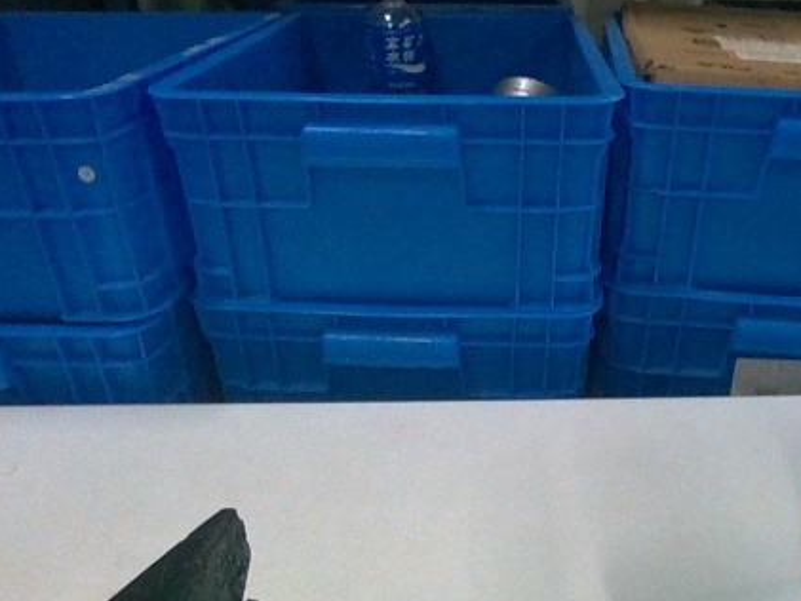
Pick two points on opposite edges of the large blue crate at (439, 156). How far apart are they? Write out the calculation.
Actual size ~ 29.1 cm
Edge pixels: (177, 154), (605, 158)
Size in the image = sqrt((605 - 177)**2 + (158 - 154)**2) = 428 px
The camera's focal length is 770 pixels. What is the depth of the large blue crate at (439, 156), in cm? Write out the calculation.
Depth = focal length * actual size / size in the image = 770 * 29.1 / 428 = 52.4 cm
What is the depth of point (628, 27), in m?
0.743
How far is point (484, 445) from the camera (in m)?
0.522
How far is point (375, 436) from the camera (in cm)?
53.2
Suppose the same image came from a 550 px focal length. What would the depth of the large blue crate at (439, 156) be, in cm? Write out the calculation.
Depth = focal length * actual size / size in the image = 550 * 29.1 / 428 = 37.4 cm
